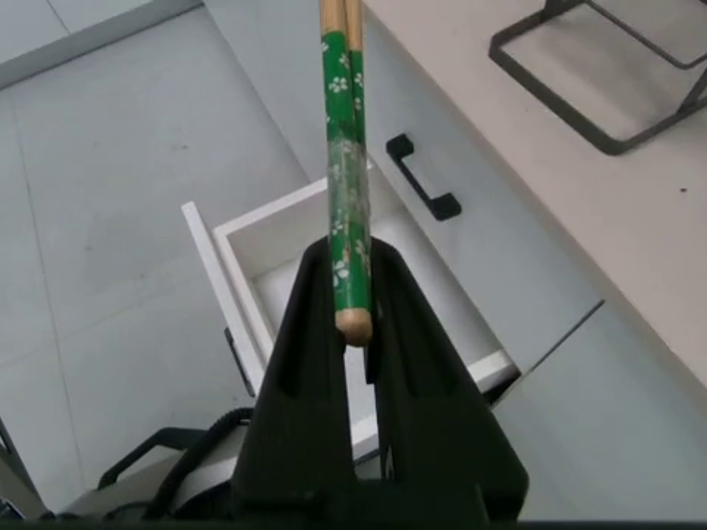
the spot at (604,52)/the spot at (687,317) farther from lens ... The spot at (604,52)
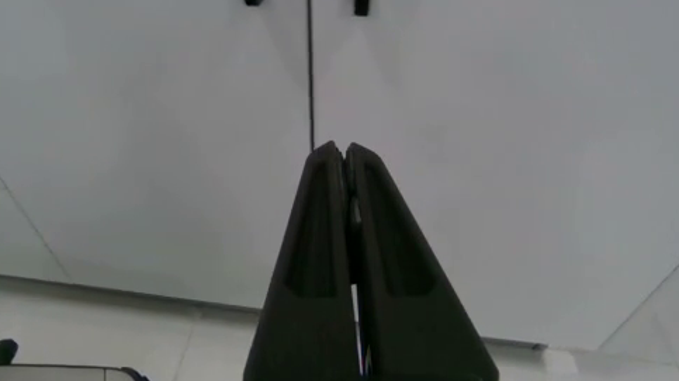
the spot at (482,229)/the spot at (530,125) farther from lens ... The spot at (482,229)
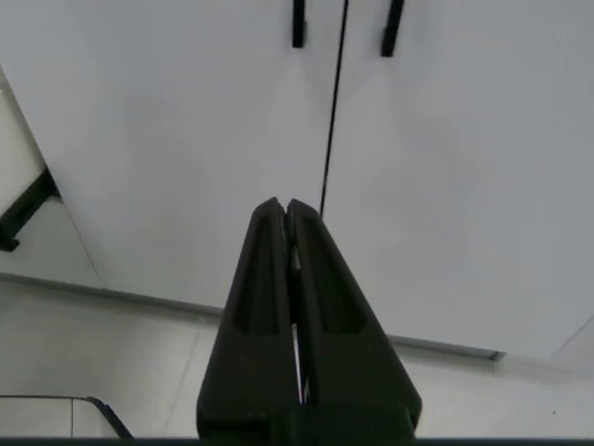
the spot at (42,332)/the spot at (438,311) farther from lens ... The spot at (42,332)
